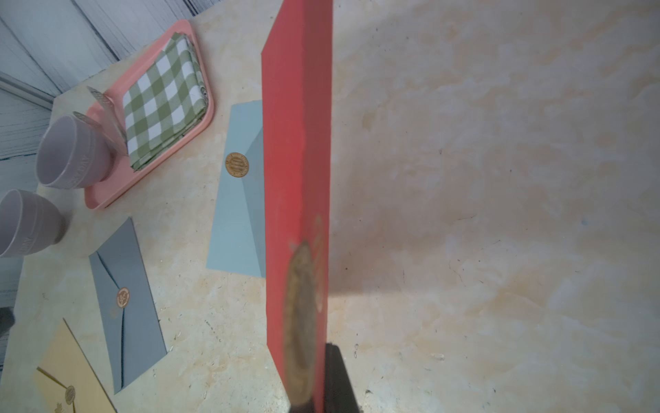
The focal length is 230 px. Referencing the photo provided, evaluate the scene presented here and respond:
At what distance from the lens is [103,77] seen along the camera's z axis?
0.483 metres

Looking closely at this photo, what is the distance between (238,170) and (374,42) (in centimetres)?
20.6

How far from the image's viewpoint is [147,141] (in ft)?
1.187

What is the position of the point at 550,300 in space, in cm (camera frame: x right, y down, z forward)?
(17.2, 5.7, 17.6)

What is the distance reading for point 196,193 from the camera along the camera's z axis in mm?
331

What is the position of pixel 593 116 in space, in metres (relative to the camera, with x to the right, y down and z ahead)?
(0.214, -0.076, 0.184)

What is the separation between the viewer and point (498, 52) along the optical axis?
0.217 m

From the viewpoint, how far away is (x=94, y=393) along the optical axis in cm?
34.2

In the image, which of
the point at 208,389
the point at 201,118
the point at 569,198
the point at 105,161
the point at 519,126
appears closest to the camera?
the point at 569,198

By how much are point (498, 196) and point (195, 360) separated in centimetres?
36.9

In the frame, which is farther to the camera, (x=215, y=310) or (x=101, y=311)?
(x=101, y=311)

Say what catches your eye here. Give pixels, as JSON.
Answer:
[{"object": "envelope", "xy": [297, 143]}]

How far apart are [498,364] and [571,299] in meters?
0.070

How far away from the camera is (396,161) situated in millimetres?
235

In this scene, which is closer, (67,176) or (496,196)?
(496,196)

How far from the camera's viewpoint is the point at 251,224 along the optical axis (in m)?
0.288

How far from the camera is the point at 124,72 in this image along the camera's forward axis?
0.456 metres

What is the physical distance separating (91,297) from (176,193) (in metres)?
0.226
